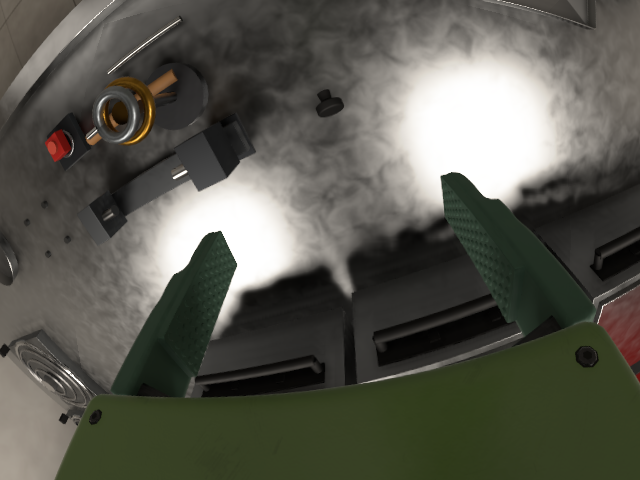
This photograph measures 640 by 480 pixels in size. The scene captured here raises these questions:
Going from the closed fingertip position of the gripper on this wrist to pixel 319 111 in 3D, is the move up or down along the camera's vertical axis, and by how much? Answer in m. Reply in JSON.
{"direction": "up", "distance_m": 0.241}

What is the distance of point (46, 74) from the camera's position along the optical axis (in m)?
0.534

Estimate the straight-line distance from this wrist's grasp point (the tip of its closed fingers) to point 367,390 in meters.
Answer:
0.105

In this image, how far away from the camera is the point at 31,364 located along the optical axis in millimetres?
1216

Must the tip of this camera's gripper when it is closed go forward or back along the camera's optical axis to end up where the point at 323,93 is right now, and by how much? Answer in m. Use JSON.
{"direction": "forward", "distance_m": 0.437}

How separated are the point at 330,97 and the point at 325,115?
3.9cm

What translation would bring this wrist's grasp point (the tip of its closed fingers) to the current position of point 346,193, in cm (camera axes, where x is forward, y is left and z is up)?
(57.7, -5.5, 9.8)

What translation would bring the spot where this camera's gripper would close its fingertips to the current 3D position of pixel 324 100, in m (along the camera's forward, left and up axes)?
(0.426, -0.003, 0.259)

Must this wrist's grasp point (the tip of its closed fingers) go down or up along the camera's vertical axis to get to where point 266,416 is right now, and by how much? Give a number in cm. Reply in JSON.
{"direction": "down", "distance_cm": 3.6}

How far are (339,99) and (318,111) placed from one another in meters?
0.047

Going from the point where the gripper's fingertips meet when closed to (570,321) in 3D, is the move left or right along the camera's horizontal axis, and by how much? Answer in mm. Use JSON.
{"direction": "right", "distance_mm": 49}

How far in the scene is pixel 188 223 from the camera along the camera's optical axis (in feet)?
2.543

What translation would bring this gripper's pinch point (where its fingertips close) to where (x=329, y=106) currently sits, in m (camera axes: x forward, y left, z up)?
(0.424, -0.013, 0.246)

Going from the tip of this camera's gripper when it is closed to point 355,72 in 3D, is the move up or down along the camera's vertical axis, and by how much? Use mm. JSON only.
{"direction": "up", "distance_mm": 331}

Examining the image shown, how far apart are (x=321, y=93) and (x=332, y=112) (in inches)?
1.76

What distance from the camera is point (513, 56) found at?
53.0 cm

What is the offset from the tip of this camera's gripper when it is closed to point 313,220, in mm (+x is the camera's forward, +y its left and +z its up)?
(616, 21, 39)

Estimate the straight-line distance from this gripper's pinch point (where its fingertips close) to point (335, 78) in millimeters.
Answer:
548

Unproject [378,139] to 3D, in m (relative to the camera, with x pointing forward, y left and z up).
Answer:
(0.654, -0.126, 0.216)

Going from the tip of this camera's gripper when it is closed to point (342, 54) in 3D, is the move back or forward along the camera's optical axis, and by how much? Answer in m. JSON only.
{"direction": "forward", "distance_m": 0.417}
